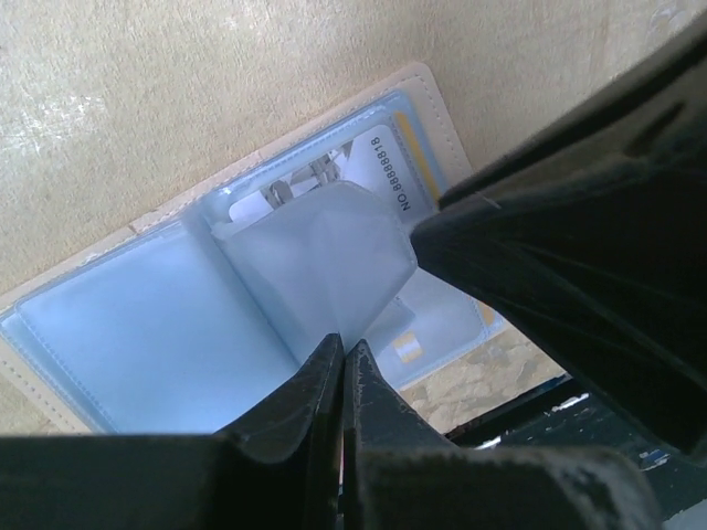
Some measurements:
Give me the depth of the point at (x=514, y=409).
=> Close to 0.208 m.
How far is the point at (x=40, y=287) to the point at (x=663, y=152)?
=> Around 0.158 m.
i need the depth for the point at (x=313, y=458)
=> About 0.070 m from the camera.
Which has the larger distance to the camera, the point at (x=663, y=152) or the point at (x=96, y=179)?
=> Farther: the point at (x=96, y=179)
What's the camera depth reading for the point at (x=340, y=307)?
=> About 0.143 m from the camera.
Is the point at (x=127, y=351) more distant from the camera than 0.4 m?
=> nope
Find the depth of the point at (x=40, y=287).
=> The depth is 0.143 m.
